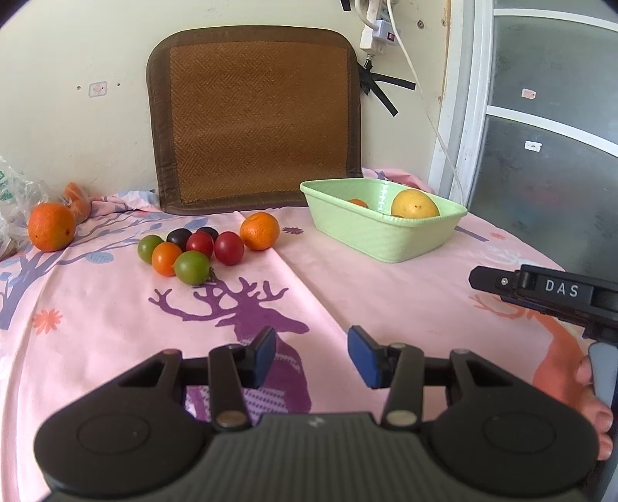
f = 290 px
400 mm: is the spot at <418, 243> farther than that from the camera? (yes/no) No.
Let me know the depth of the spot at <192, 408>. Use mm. The distance from the camera to the spot at <192, 408> comes out to 126 mm.
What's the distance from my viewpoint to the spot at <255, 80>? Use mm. The depth of the spot at <255, 80> is 407 mm.
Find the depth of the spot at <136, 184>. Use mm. In camera coordinates, the spot at <136, 184> has a depth of 415 mm.
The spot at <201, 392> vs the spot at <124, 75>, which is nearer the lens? From the camera's viewpoint, the closer of the spot at <201, 392> and the spot at <124, 75> is the spot at <201, 392>.
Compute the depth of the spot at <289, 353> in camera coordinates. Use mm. The depth at the spot at <289, 353> is 170 mm.
